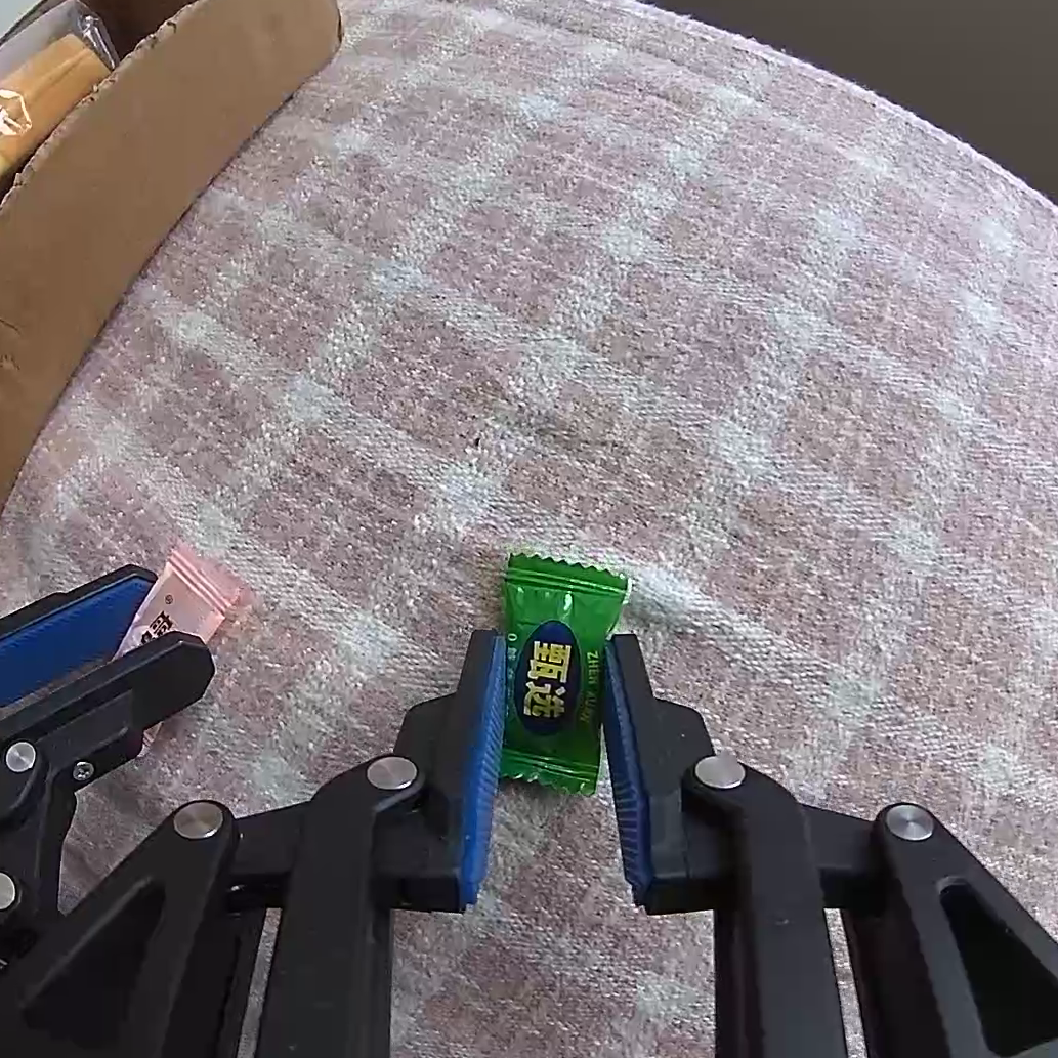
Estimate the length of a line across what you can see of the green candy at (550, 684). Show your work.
Actual span ≈ 4.5 cm
Opposite edges: (535, 781), (569, 563)
Span in the image = √((569 - 535)² + (781 - 563)²) = 221 px
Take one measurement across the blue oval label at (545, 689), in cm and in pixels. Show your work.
Actual span ≈ 2.2 cm
Opposite edges: (541, 733), (554, 620)
Span in the image = √((554 - 541)² + (733 - 620)²) = 114 px
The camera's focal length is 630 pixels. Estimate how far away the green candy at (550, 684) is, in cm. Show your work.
Depth = focal length · actual span / span in the image = 630 · 4.5 / 221 = 12.8 cm
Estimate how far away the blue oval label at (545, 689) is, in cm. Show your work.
Depth = focal length · actual span / span in the image = 630 · 2.2 / 114 = 12.2 cm
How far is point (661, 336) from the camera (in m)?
0.147
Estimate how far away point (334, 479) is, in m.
0.141
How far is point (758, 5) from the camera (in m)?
0.440
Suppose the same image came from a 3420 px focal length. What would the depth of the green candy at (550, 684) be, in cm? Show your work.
Depth = focal length · actual span / span in the image = 3420 · 4.5 / 221 = 69.6 cm
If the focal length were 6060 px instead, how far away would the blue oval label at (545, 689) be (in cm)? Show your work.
Depth = focal length · actual span / span in the image = 6060 · 2.2 / 114 = 116.9 cm
